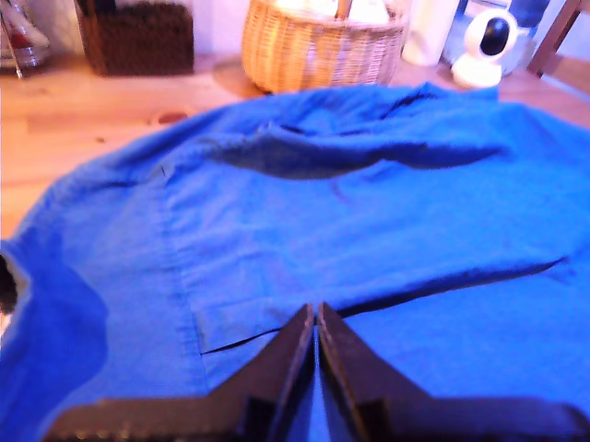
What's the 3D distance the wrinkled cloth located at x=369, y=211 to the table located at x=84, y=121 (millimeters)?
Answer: About 335 mm.
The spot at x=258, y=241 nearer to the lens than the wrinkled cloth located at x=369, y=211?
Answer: Yes.
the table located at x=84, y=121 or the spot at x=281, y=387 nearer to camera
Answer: The spot at x=281, y=387.
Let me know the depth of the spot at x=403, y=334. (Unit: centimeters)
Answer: About 30.4 cm.
